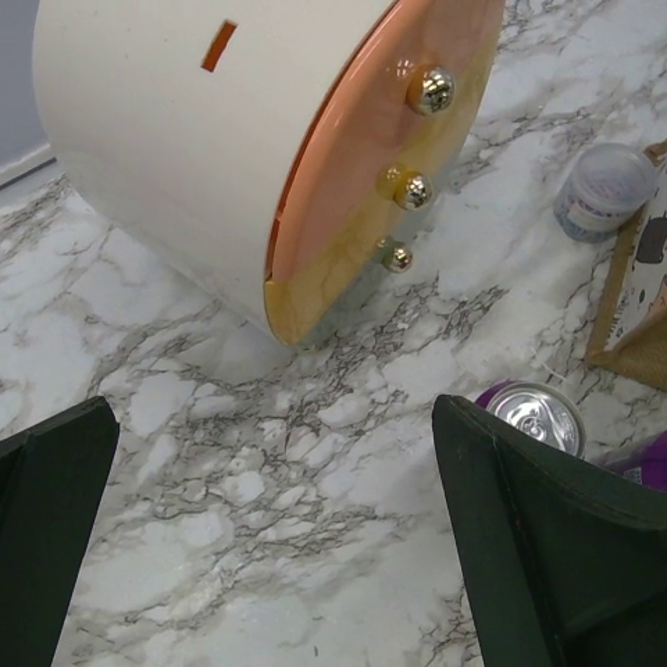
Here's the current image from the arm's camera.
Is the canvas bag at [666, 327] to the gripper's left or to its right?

right

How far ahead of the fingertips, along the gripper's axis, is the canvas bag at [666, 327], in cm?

14.5cm

